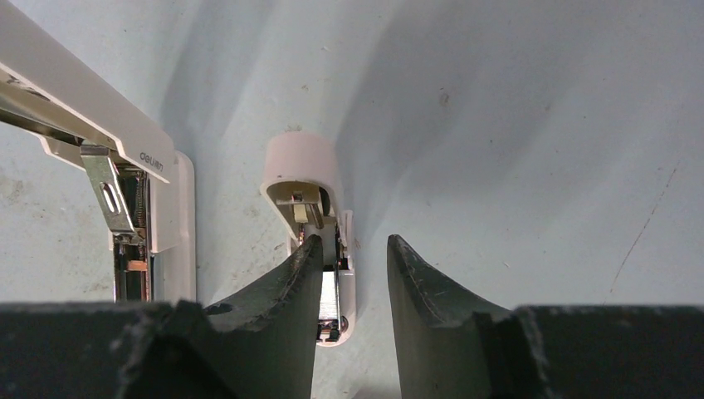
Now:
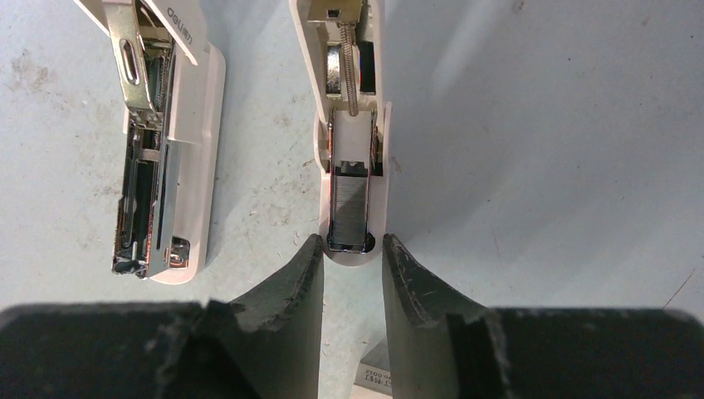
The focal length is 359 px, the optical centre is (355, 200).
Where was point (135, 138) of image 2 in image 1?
[121, 252]
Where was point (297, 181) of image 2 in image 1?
[271, 263]
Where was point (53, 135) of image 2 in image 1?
[36, 241]
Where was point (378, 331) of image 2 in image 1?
[357, 381]
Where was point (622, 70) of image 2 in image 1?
[534, 147]
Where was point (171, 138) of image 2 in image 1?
[154, 251]
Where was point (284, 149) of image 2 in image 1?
[256, 236]
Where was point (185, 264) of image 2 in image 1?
hidden
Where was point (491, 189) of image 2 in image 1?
[437, 254]
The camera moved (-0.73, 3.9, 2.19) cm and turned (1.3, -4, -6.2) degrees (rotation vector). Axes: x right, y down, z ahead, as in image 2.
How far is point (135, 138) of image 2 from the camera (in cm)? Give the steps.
In image 1: (121, 252)
Lens distortion: small
Without the rotation = (121, 252) rotated by (-1.3, 4, 6.2) degrees = (150, 235)
Shift in y = 235 - 138 = 97 px
Pixels from centre = 235 - 200 = 35 px
Depth = (focal length * move down - pixels from centre * move ahead) / shift = (359 * 3.9 - 35 * 2.19) / 97 = (1400.1 - 76.65) / 97 = 1323.45 / 97 = 13.6 cm
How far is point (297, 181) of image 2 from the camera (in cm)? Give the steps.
In image 1: (271, 263)
Lens distortion: small
Without the rotation = (271, 263) rotated by (-1.3, 4, 6.2) degrees = (290, 262)
Shift in y = 262 - 181 = 81 px
Pixels from centre = 262 - 200 = 62 px
Depth = (focal length * move down - pixels from centre * move ahead) / shift = (359 * 3.9 - 62 * 2.19) / 81 = (1400.1 - 135.78) / 81 = 1264.32 / 81 = 15.6 cm
